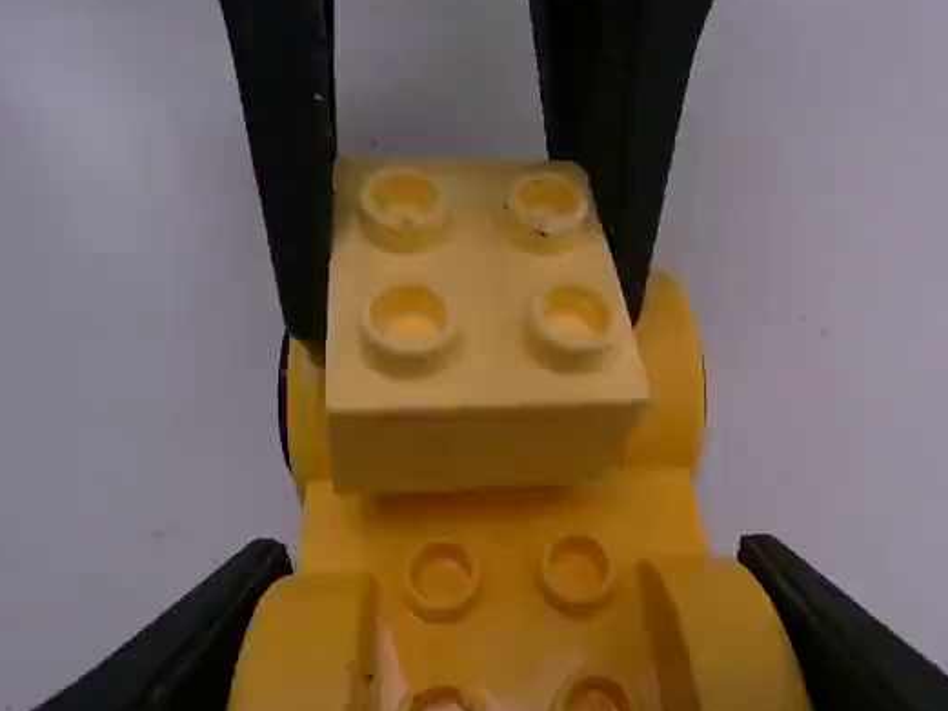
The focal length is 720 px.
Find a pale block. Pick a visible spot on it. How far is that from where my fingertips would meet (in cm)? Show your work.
Where the fingertips would meet: pixel (522, 580), depth ≈ 9.5 cm
Pale block: pixel (479, 311), depth ≈ 7.8 cm
Ahead = object depth − fingertip depth = 7.8 − 9.5 = -1.7 cm
Right of the fingertips ≈ -0.5 cm
Down from the fingertips ≈ -3.6 cm
Distance = √(ahead² + right² + down²) = √((-1.7)² + (-0.5)² + (-3.6)²) = 4.0 cm
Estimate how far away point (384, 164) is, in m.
0.088
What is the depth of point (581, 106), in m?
0.107
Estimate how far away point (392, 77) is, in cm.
19.1
